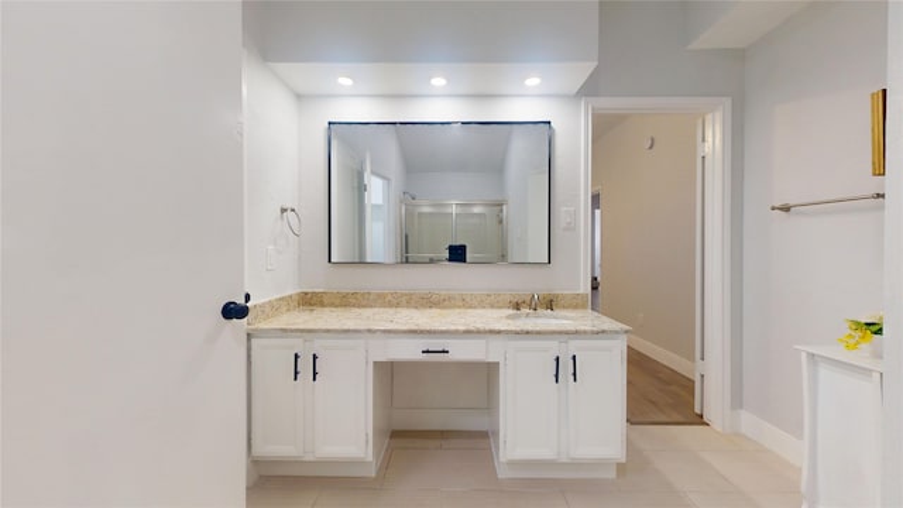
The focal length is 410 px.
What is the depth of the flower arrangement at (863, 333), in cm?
157.2
